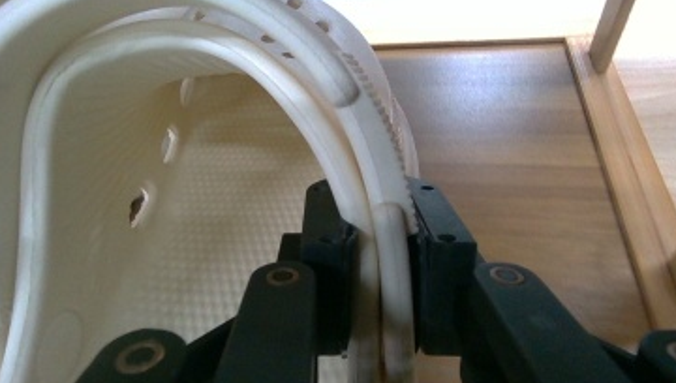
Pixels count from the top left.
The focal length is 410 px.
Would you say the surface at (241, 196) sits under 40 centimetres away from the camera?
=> Yes.
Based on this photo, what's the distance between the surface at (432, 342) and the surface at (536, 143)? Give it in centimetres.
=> Approximately 15.3 centimetres.
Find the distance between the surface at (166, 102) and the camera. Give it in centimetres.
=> Approximately 17.5 centimetres.
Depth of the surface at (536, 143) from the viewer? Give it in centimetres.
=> Approximately 19.9 centimetres.
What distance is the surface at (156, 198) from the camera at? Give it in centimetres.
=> Approximately 18.5 centimetres.
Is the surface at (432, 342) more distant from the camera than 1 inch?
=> Yes.
